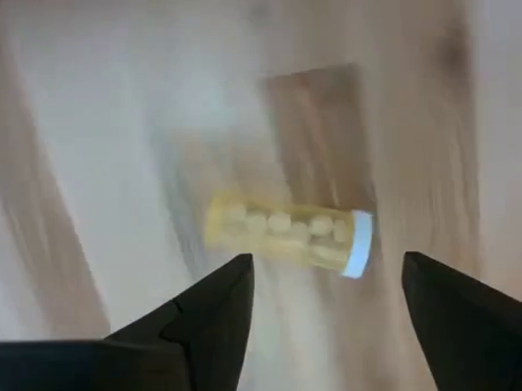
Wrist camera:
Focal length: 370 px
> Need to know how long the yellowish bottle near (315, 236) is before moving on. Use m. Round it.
0.07 m
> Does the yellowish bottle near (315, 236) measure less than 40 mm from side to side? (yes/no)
yes
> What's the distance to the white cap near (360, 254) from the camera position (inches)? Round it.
6 in
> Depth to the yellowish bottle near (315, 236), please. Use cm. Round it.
16 cm
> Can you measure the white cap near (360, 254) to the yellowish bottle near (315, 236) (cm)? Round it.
2 cm
